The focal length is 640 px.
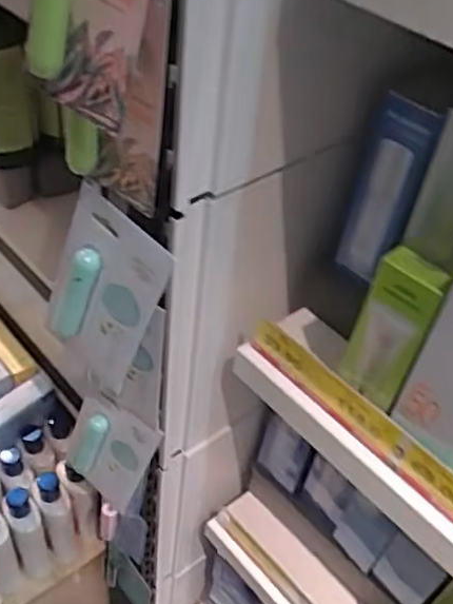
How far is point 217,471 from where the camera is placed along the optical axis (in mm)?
786

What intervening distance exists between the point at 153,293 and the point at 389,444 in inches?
7.69

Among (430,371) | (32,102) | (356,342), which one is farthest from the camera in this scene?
(32,102)

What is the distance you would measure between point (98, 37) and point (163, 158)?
0.089 metres

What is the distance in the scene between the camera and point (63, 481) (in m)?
0.778

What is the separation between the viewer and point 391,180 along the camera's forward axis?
0.475 metres

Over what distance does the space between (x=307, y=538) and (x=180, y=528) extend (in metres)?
0.195

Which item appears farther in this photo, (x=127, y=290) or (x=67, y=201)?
(x=67, y=201)

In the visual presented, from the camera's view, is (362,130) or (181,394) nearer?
(362,130)

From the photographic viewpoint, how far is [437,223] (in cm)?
45.1

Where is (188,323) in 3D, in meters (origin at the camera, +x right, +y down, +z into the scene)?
(-0.037, 0.021, 0.593)

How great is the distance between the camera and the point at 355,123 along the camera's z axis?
501 mm

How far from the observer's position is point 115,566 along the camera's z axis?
0.802 meters

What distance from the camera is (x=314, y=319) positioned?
0.561 meters

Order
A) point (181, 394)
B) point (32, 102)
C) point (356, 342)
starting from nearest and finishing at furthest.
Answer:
point (356, 342) → point (181, 394) → point (32, 102)

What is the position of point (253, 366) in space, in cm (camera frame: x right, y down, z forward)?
(2.1, 5.4, 52.7)

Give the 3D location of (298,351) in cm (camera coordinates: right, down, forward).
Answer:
(5.4, 4.0, 49.8)

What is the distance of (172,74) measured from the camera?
35.5cm

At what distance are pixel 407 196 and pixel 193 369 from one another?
25.7 cm

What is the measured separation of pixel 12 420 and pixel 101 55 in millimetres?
571

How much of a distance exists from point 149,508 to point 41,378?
25.3 centimetres

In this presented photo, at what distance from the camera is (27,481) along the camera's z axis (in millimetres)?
779

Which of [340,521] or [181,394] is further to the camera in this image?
[340,521]
